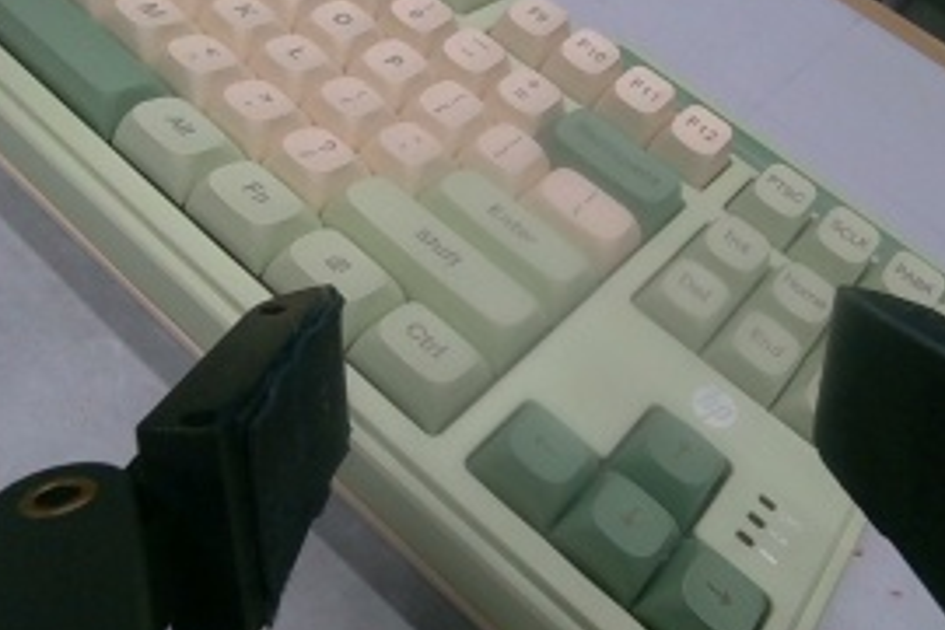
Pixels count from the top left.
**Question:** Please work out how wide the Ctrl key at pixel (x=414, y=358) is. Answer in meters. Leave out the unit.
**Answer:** 0.022

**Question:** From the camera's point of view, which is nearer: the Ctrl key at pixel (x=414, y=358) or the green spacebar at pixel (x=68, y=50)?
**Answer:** Ctrl key

